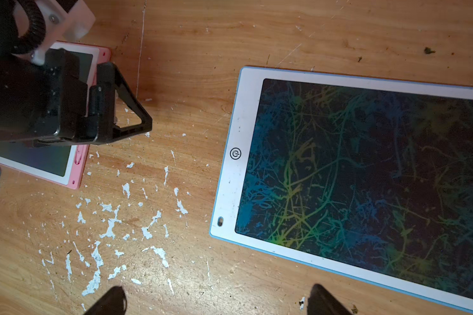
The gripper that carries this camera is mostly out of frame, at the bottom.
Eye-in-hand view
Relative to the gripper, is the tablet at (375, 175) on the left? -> no
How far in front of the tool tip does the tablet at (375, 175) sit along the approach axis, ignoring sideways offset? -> Looks like 130 mm.
